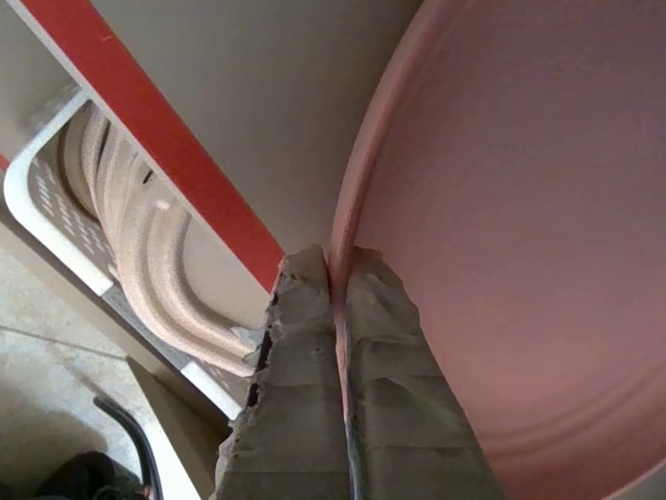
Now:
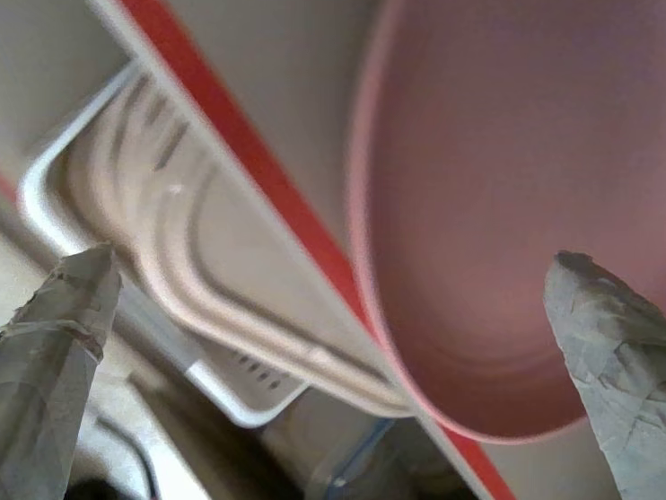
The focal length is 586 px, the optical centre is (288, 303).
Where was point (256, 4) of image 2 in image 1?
[239, 42]
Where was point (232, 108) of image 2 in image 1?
[209, 164]
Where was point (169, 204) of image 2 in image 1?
[155, 221]
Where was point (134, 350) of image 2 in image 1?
[128, 333]
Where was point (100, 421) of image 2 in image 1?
[98, 398]
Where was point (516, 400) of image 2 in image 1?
[527, 470]
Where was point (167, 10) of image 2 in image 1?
[125, 50]
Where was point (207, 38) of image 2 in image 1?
[176, 85]
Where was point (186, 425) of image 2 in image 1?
[182, 414]
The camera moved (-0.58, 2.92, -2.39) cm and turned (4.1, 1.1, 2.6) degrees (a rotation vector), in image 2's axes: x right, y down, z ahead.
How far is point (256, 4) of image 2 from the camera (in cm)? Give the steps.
In image 1: (239, 42)
Lens distortion: small
With the camera's turn undone = (239, 42) rotated by (-4.1, -1.1, -2.6) degrees = (219, 93)
Disparity in y = 93 - 4 = 89 px
Pixels from centre = 93 - 303 = -210 px
Depth = (focal length · move down - pixels from centre · move ahead) / disparity = (586 · 2.92 - (-210) · (-2.39)) / 89 = (1711.12 - 501.9) / 89 = 1209.22 / 89 = 13.6 cm
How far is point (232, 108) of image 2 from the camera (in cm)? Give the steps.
In image 1: (209, 164)
Lens distortion: small
With the camera's turn undone = (209, 164) rotated by (-4.1, -1.1, -2.6) degrees = (193, 211)
Disparity in y = 211 - 108 = 103 px
Pixels from centre = 211 - 303 = -92 px
Depth = (focal length · move down - pixels from centre · move ahead) / disparity = (586 · 2.92 - (-92) · (-2.39)) / 103 = (1711.12 - 219.88) / 103 = 1491.24 / 103 = 14.5 cm
